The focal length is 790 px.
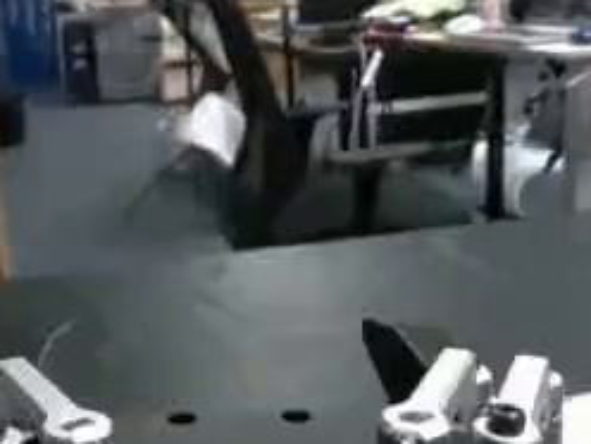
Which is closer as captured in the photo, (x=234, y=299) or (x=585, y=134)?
(x=234, y=299)

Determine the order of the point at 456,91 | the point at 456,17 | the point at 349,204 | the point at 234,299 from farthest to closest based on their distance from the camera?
the point at 456,91 → the point at 456,17 → the point at 349,204 → the point at 234,299

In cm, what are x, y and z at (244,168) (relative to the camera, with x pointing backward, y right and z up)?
(-187.1, -12.5, 12.9)

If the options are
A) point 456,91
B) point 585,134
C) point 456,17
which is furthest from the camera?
point 456,91

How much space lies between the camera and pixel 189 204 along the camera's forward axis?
12.160 ft

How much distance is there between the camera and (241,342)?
1.577ft

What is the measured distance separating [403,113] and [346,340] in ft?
13.01

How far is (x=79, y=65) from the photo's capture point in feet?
23.16

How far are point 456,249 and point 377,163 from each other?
99.1cm

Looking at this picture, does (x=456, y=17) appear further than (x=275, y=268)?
Yes

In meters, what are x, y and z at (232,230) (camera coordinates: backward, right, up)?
(-1.846, -0.152, -0.017)

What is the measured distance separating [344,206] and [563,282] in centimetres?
111.0

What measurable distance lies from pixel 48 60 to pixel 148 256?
5.06 m

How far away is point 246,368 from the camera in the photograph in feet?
1.49

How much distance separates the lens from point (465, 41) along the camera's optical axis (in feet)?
6.84

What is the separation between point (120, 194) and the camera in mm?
3950

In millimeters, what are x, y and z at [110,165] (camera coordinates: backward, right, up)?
(-4509, -1084, 328)

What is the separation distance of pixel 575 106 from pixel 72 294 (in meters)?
1.59

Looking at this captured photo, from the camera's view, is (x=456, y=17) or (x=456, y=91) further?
(x=456, y=91)

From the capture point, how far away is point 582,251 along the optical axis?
59.8 cm

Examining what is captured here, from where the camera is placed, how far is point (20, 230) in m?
3.46

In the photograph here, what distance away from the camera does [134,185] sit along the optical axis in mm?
4088

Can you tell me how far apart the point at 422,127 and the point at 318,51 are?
76.49 inches
